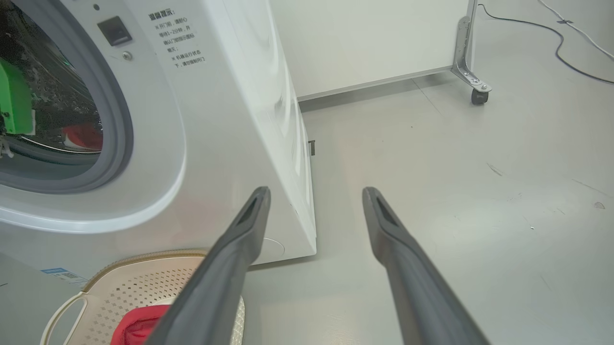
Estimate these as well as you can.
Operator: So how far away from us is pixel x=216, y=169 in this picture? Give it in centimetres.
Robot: Estimated at 26.3 centimetres.
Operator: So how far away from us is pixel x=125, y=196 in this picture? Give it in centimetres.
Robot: Estimated at 30.6 centimetres.
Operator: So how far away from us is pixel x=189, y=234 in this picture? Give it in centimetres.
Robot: Estimated at 34.3 centimetres.
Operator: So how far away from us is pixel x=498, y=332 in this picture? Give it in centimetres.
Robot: Estimated at 28.6 centimetres.
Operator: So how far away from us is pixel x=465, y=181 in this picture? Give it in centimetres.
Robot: Estimated at 47.3 centimetres.
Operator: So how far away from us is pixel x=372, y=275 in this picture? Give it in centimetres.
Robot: Estimated at 38.5 centimetres.
